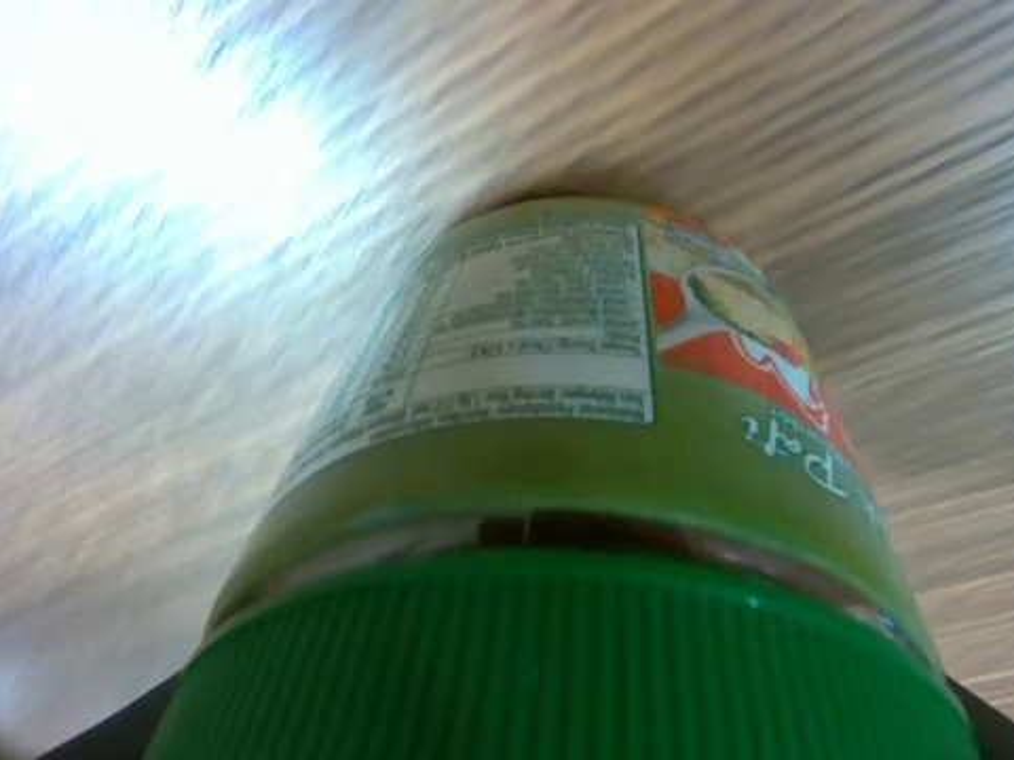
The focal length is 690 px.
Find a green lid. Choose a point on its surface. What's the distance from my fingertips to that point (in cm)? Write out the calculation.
Where the fingertips would meet: pixel (564, 630), depth ≈ 9.5 cm
Green lid: pixel (491, 655), depth ≈ 4.8 cm
Forward = object depth - fingertip depth = 4.8 - 9.5 = -4.7 cm
Right of the fingertips ≈ -0.5 cm
Down from the fingertips ≈ -1.5 cm
Straight-line distance = sqrt(forward^2 + right^2 + down^2) = sqrt((-4.7)^2 + (-0.5)^2 + (-1.5)^2) = 5.0 cm
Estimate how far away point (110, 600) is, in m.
0.16
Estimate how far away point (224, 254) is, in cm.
10.4
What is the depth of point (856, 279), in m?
0.10
